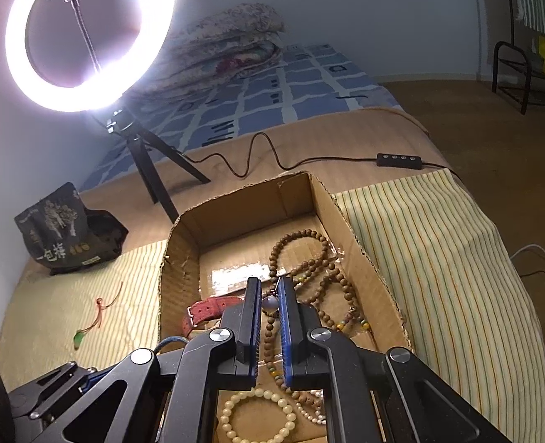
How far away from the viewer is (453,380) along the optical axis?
0.14 m

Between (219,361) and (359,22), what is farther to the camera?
(359,22)

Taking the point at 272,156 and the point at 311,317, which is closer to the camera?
the point at 311,317

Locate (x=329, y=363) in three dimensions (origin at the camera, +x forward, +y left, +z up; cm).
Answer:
(6.6, -1.7, -4.2)

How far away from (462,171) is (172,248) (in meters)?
0.94

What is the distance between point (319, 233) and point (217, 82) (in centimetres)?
94.8

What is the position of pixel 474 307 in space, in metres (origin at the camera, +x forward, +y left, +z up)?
(0.176, -0.192, -0.082)

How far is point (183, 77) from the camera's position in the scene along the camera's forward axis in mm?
918

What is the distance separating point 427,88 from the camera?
1.21 meters

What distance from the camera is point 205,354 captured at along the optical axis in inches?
2.64

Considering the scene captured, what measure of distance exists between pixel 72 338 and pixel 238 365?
0.38 m

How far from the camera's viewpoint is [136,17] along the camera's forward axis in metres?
0.20

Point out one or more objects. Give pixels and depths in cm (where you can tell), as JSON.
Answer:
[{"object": "box", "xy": [179, 242], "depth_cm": 27.6}, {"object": "ring light", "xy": [88, 25]}, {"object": "cord", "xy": [367, 159]}, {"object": "black printed bag", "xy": [67, 233], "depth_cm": 32.7}]

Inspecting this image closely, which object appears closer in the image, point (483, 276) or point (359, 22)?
point (483, 276)

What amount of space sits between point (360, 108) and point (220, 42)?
69.9 cm

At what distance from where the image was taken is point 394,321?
15.1cm

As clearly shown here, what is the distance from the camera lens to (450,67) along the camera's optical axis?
1181 millimetres

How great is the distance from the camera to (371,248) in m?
0.25
